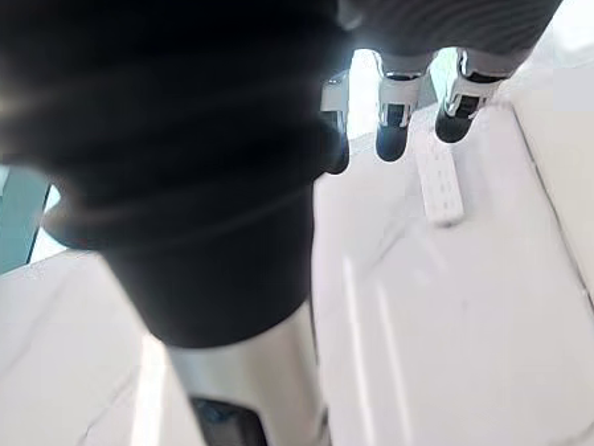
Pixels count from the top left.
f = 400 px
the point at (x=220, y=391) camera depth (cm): 6.4
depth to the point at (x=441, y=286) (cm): 68.6
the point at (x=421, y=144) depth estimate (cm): 81.6
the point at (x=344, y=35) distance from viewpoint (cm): 6.3
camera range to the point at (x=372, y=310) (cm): 73.2
